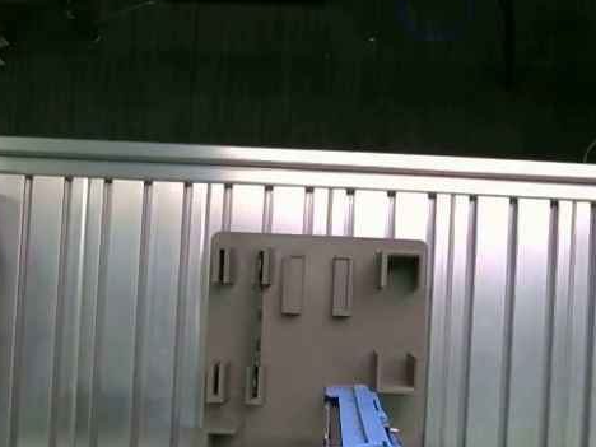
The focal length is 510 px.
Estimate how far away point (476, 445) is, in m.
0.488
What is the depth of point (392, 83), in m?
1.305
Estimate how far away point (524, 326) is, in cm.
48.9
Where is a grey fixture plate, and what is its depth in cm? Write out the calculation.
Location: (307, 349)
Edges: (205, 344), (427, 357)
Size in pixels = sqrt((427 - 205)**2 + (357 - 344)**2) = 222 px
Real size ~ 21.1 cm
Depth = focal length * real size / size in pixels = 510 * 21.1 / 222 = 48.5 cm
